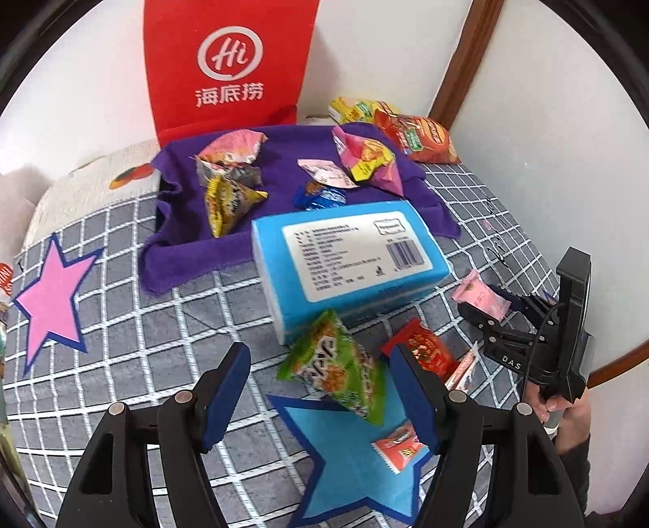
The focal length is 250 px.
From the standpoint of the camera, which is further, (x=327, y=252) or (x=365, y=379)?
(x=327, y=252)

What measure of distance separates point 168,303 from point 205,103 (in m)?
0.273

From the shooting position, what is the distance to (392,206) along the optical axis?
0.221 m

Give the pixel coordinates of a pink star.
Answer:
(51,301)

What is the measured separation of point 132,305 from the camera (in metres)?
0.182

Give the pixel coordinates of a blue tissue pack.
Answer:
[349,260]

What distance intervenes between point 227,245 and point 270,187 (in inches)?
4.68

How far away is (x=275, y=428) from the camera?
0.159 m

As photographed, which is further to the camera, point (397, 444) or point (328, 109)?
point (328, 109)

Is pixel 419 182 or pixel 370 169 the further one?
pixel 419 182

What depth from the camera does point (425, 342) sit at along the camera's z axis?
197 millimetres

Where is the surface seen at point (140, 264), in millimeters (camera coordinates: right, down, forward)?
(-156, -15, 176)

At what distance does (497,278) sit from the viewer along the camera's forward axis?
11.24 inches

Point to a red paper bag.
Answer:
(227, 61)

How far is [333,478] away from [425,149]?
1.588 ft

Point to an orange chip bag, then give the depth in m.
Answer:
(418, 136), 0.367 m

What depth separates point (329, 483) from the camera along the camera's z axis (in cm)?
14.1

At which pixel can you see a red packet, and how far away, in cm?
(426, 349), 19.4 cm

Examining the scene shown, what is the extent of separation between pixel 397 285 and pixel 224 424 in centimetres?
14.9

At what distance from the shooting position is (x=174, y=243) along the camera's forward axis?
192 millimetres

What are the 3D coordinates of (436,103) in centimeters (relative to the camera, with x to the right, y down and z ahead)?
(33.4, -51.0, 51.9)

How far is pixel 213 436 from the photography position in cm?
6.3

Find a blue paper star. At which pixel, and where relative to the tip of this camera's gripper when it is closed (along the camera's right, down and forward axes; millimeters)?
(349, 467), offset (23, 106, 20)
